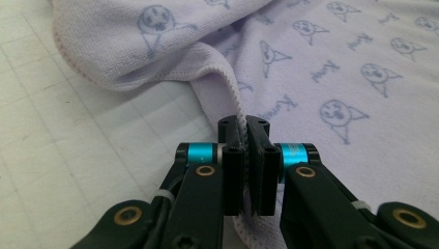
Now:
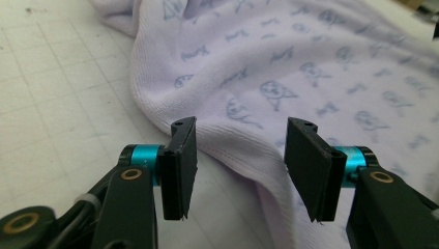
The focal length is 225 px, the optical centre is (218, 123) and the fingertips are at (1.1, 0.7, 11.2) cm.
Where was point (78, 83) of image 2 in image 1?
[32, 84]
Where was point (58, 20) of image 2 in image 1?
[10, 16]
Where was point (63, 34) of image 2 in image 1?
[16, 31]
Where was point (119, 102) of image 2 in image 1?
[79, 100]
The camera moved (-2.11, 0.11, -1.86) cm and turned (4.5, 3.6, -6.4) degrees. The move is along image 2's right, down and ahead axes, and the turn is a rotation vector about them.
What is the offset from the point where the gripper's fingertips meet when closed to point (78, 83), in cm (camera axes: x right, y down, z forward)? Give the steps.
Match in image 1: (32, 84)
Lens distortion: small
Corrected for the turn = (32, 84) rotated by (-4.5, -3.6, 6.4) degrees = (15, 78)
Disparity in x = 15 − 78 = -63 px
Pixels from centre = 15 − 218 = -203 px
Depth = (focal length × move right − pixels from centre × move ahead) ÷ disparity = (225 × (-2.11) − (-203) × (-1.86)) ÷ (-63) = (-474.75 − 377.58) ÷ (-63) = -852.33 ÷ (-63) = 13.5 cm
Right of the camera = (x − centre x) × depth ÷ focal length = (78 − 218) × 13.5 ÷ 225 = -8.4 cm
Down from the camera = (y − centre y) × depth ÷ focal length = (83 − 123) × 13.5 ÷ 225 = -2.4 cm
Offset = (right, down, depth) − fingertips = (-8.4, -2.4, 13.5) − (1.1, 0.7, 11.2) = (-9.5, -3.1, 2.3) cm
Is that point where the fingertips would close? no
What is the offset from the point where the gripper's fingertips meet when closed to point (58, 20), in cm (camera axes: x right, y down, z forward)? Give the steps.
Match in image 1: (10, 16)
Lens distortion: small
Corrected for the turn = (10, 16) rotated by (-4.5, -3.6, 6.4) degrees = (4, 8)
Disparity in x = 4 − 58 = -54 px
Pixels from centre = 4 − 218 = -214 px
Depth = (focal length × move right − pixels from centre × move ahead) ÷ disparity = (225 × (-2.11) − (-214) × (-1.86)) ÷ (-54) = (-474.75 − 398.04) ÷ (-54) = -872.79 ÷ (-54) = 16.2 cm
Right of the camera ≈ -11.7 cm
Down from the camera ≈ -7.5 cm
Offset = (right, down, depth) − fingertips = (-11.7, -7.5, 16.2) − (1.1, 0.7, 11.2) = (-12.8, -8.2, 5.0) cm
Is that point where the fingertips would close? no
